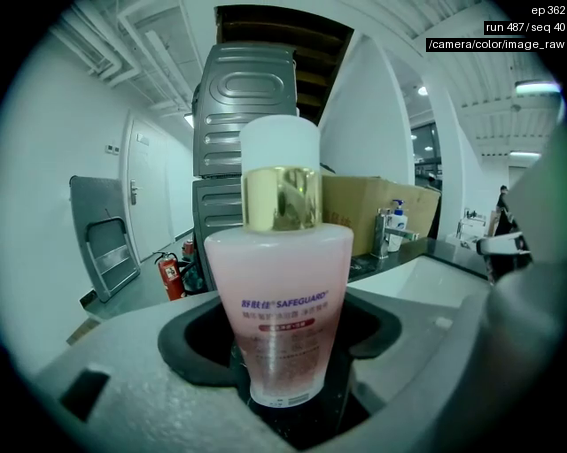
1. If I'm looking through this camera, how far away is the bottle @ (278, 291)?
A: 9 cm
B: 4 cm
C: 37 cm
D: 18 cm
B
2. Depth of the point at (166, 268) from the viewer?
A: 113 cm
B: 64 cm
B
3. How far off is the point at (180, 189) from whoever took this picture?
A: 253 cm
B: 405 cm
A
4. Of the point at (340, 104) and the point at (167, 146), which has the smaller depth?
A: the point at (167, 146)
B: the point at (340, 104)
B
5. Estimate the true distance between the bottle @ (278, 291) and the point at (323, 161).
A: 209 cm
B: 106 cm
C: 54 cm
A
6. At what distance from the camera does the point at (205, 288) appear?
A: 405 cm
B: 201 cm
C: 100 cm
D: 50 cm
C
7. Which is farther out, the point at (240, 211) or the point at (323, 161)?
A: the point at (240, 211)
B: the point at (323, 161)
B
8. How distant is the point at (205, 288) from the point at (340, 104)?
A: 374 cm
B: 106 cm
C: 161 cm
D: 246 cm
D
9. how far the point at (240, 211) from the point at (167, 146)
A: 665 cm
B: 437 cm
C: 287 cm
C
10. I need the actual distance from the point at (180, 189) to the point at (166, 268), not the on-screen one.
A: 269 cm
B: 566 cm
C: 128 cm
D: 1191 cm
A
